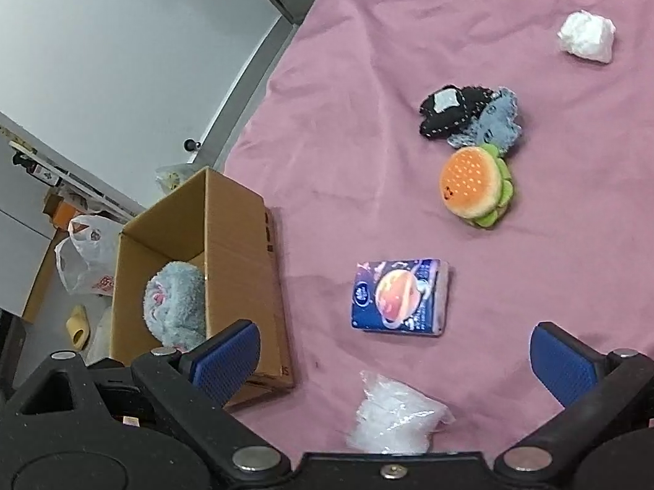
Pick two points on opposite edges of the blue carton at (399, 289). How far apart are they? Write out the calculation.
True size ≈ 5.2 cm
Edges: (396, 333), (402, 259)
Apparent size = √((402 - 396)² + (333 - 259)²) = 74 px
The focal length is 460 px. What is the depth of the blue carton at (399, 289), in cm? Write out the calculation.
Distance = focal length · true size / apparent size = 460 · 5.2 / 74 = 32.3 cm
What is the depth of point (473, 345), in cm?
29.2
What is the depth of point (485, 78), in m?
0.395
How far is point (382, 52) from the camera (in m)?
0.488
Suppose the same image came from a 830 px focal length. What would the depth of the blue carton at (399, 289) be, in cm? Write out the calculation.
Distance = focal length · true size / apparent size = 830 · 5.2 / 74 = 58.3 cm
